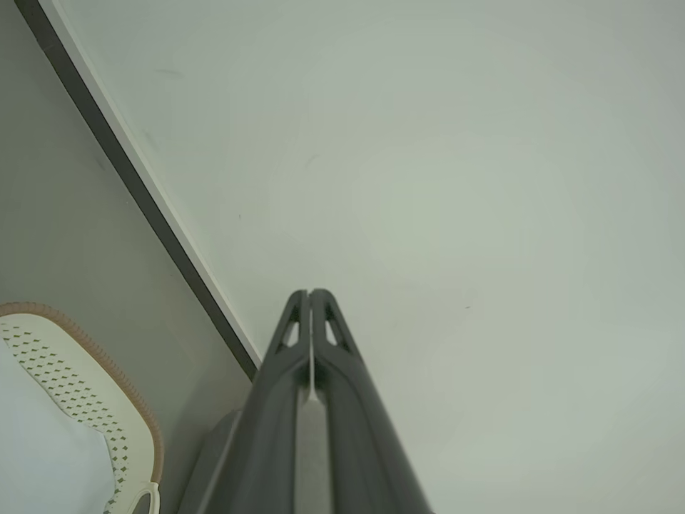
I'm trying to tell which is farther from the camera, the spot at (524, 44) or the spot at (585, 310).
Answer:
spot at (585, 310)
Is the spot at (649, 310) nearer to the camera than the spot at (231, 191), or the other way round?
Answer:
spot at (231, 191)
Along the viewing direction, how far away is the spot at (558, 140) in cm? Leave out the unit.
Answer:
61.1
